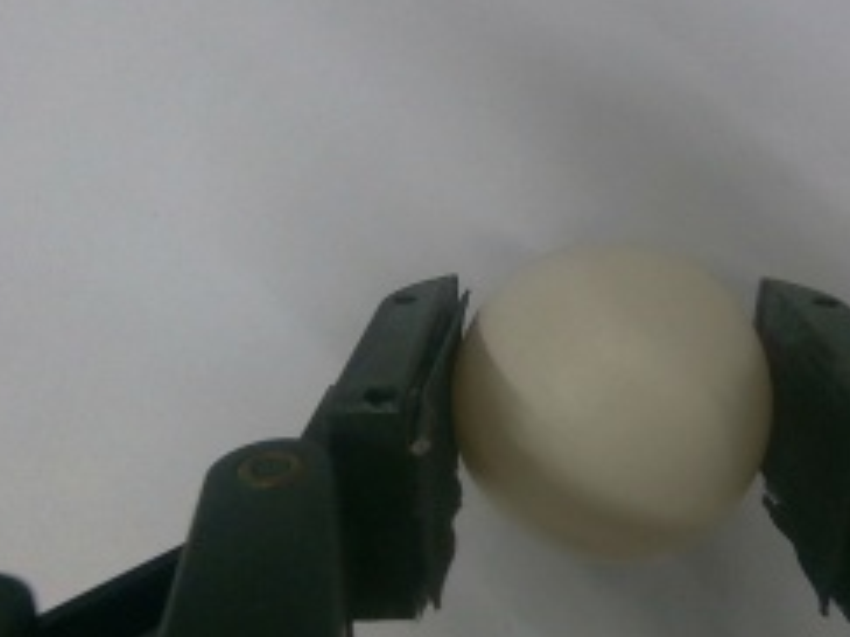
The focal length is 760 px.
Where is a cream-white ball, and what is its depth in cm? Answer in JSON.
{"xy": [613, 397], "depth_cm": 7.4}
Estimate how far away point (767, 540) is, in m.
0.136
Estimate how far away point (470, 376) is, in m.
0.087
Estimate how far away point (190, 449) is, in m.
0.137
